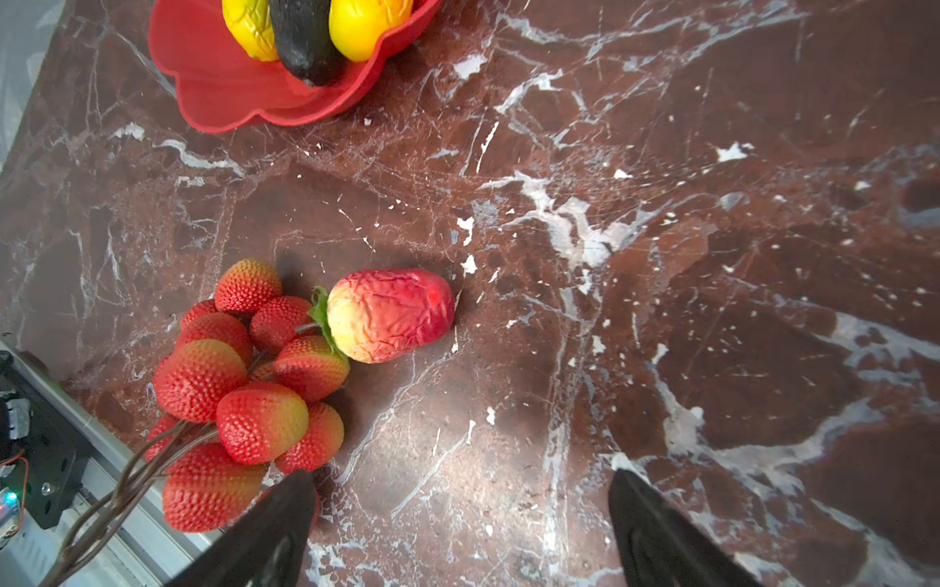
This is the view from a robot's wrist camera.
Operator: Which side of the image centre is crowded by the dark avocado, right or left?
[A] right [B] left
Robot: B
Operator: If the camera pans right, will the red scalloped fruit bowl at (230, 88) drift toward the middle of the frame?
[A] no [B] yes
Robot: A
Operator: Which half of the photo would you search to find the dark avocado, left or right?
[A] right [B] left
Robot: B
